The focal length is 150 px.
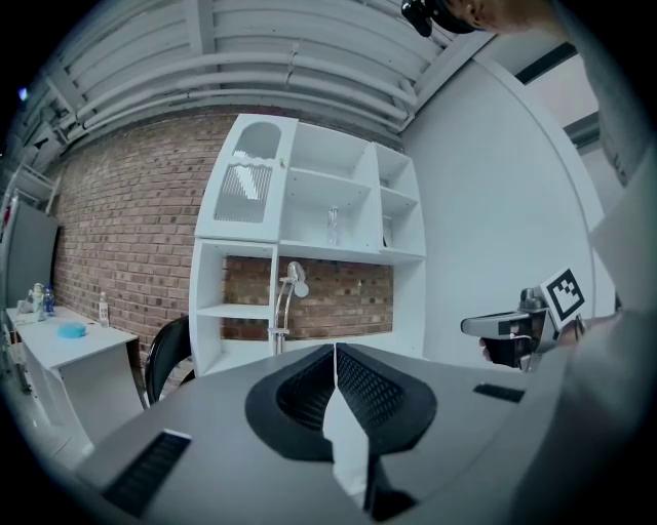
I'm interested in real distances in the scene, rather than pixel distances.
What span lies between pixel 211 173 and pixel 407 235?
0.96 meters

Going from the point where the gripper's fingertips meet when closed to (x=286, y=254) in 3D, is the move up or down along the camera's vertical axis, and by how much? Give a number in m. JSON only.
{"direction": "up", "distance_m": 0.098}

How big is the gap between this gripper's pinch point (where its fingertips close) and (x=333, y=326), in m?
0.80

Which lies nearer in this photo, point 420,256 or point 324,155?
point 420,256

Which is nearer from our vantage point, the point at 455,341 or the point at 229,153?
the point at 229,153

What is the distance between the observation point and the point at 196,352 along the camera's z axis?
384 mm

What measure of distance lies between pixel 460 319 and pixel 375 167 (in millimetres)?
996

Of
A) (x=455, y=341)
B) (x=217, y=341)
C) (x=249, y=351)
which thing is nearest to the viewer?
(x=217, y=341)

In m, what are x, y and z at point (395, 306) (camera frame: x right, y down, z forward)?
(0.402, 0.256, 0.891)

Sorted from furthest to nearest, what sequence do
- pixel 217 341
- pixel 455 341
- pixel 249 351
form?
pixel 455 341, pixel 249 351, pixel 217 341

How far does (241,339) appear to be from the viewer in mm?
694

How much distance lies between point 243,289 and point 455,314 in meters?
1.24

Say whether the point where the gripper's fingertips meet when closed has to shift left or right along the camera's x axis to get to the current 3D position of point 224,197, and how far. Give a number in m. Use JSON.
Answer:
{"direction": "left", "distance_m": 0.387}

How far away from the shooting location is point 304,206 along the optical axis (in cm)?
80.1

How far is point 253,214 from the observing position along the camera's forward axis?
0.49 metres

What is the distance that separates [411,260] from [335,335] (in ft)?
1.94

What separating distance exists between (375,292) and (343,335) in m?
0.33

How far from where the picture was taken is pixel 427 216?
104.5 cm

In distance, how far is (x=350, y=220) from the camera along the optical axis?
0.87 m

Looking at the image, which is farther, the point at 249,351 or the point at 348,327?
the point at 348,327

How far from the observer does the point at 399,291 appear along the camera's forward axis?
0.87 metres

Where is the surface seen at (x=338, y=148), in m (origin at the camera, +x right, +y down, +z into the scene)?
(0.046, -0.654, 0.751)

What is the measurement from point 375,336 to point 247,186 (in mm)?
982

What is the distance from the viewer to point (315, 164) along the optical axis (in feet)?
2.81

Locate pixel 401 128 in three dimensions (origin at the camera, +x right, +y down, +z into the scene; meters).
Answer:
(0.635, -1.203, 1.037)

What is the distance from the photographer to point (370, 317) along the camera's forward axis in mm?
922

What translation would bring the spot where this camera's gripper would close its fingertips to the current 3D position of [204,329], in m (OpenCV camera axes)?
(-0.467, 0.187, 0.343)
